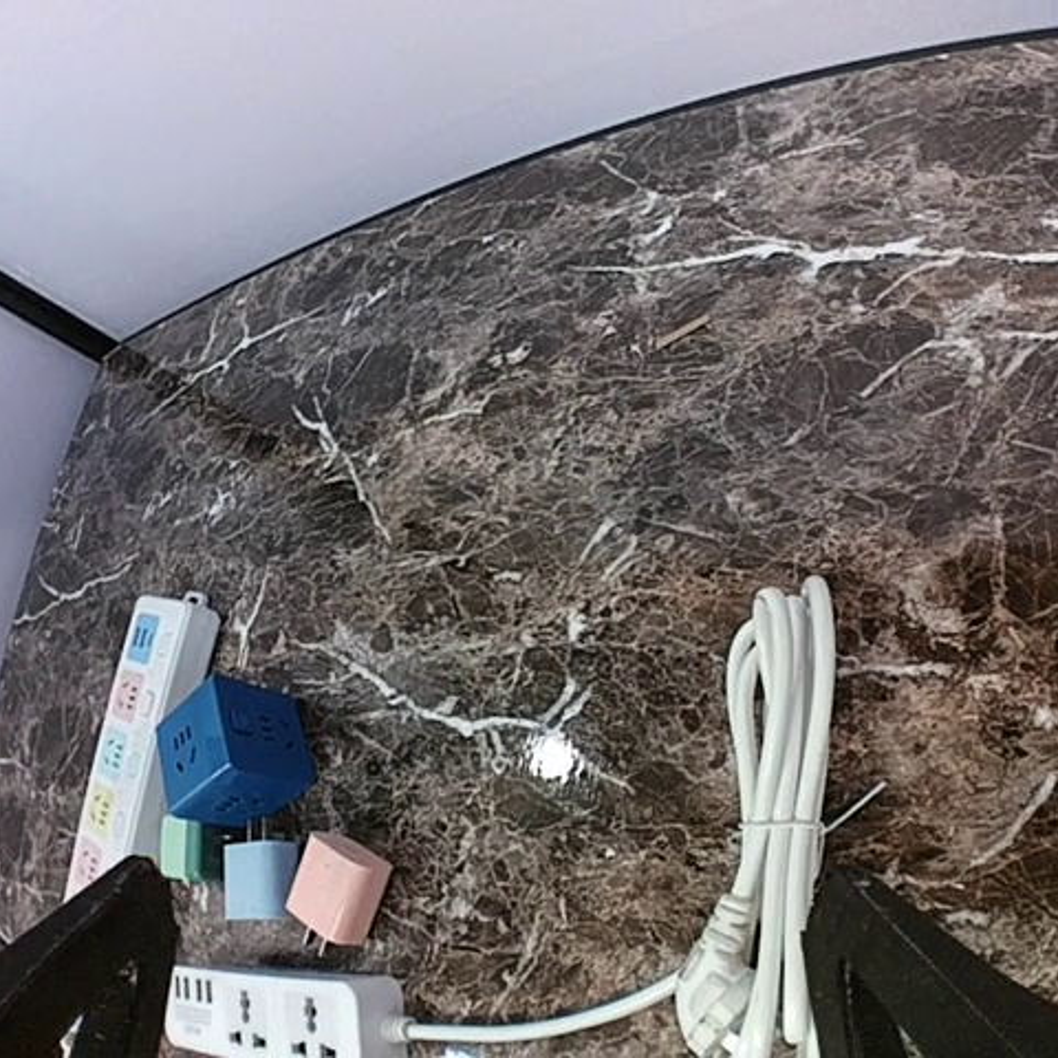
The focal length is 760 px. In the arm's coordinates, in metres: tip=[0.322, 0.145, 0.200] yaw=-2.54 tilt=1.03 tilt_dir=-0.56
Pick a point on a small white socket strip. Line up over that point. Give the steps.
Small white socket strip: at (170, 638)
Going straight down, the gripper lands at: (772, 880)
Gap right in the picture ≈ -0.364 m
Gap up in the picture ≈ 0.149 m
Picture right, in the arm's axes = (cos(yaw), sin(yaw)) = (cos(-2.54), sin(-2.54)) = (-0.824, -0.566)
Picture up, in the arm's axes = (-sin(yaw), cos(yaw)) = (0.566, -0.824)
Move = gap right * picture right + gap up * picture up = -0.364 * (-0.824, -0.566) + 0.149 * (0.566, -0.824) = (0.384, 0.083) m
Goal = tip + move = (0.322, 0.145) + (0.384, 0.083) = (0.706, 0.228) m
Distance to move = sqrt(0.384^2 + 0.083^2) = 0.393 m
Lined up to begin with (within 0.02 m)? 0.393 >= 0.02, so no
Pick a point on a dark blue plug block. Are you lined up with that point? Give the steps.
Dark blue plug block: at (234, 754)
Going straight down, the gripper lands at: (772, 880)
Gap right in the picture ≈ -0.246 m
Gap up in the picture ≈ 0.061 m
Picture right, in the arm's axes = (cos(yaw), sin(yaw)) = (cos(-2.54), sin(-2.54)) = (-0.824, -0.566)
Picture up, in the arm's axes = (-sin(yaw), cos(yaw)) = (0.566, -0.824)
Move = gap right * picture right + gap up * picture up = -0.246 * (-0.824, -0.566) + 0.061 * (0.566, -0.824) = (0.237, 0.089) m
Goal = tip + move = (0.322, 0.145) + (0.237, 0.089) = (0.559, 0.234) m
Distance to move = sqrt(0.237^2 + 0.089^2) = 0.253 m
Lined up (within 0.02 m)? 0.253 >= 0.02, so no
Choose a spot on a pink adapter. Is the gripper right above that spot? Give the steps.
Pink adapter: at (338, 891)
Going straight down, the gripper lands at: (772, 880)
Gap right in the picture ≈ -0.198 m
Gap up in the picture ≈ -0.002 m
Picture right, in the arm's axes = (cos(yaw), sin(yaw)) = (cos(-2.54), sin(-2.54)) = (-0.824, -0.566)
Picture up, in the arm's axes = (-sin(yaw), cos(yaw)) = (0.566, -0.824)
Move = gap right * picture right + gap up * picture up = -0.198 * (-0.824, -0.566) + (-0.002) * (0.566, -0.824) = (0.162, 0.114) m
Goal = tip + move = (0.322, 0.145) + (0.162, 0.114) = (0.484, 0.259) m
Distance to move = sqrt(0.162^2 + 0.114^2) = 0.198 m
Lined up (within 0.02 m)? 0.198 >= 0.02, so no
